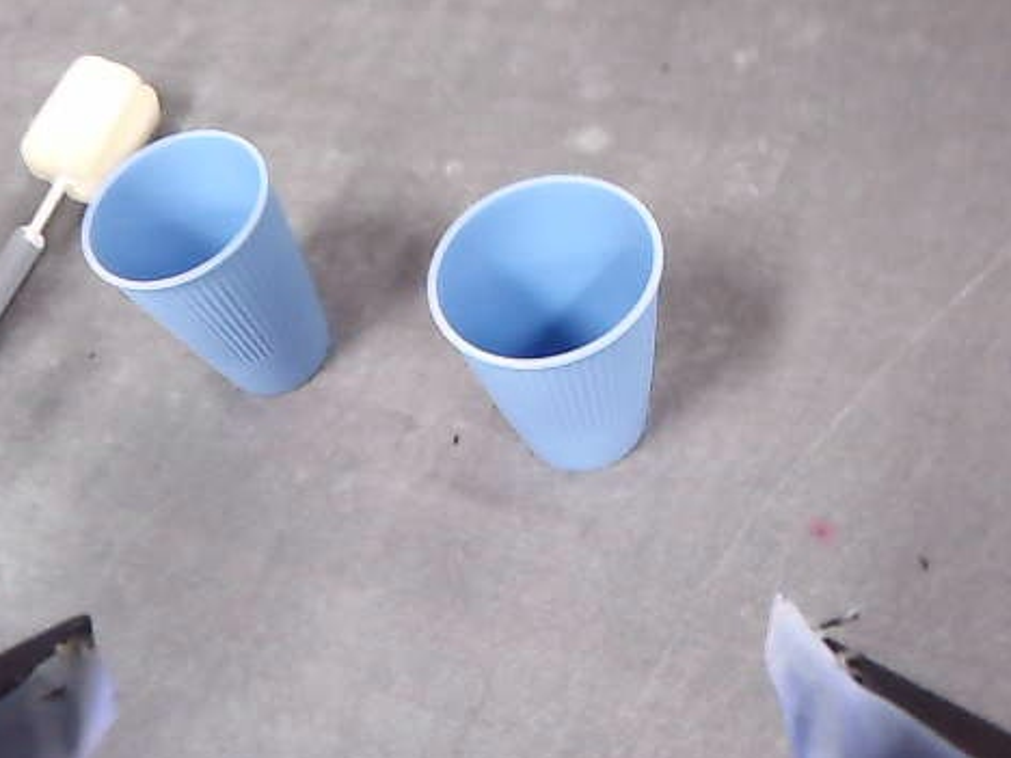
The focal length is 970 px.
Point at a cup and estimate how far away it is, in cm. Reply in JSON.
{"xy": [186, 232], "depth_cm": 45.3}
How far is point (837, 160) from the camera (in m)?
0.456
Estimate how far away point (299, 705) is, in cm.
40.4
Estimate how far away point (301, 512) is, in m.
0.446
